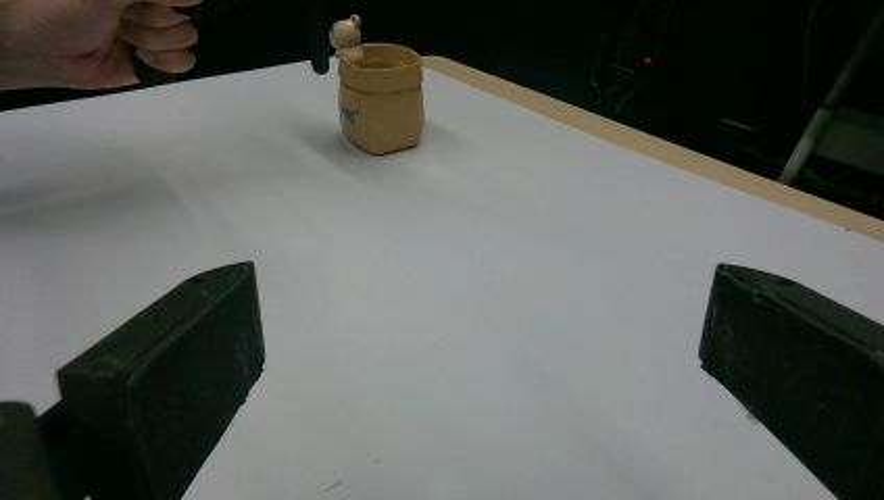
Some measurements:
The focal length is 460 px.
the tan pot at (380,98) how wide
About 7.2 centimeters
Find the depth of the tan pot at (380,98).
About 37.6 centimeters
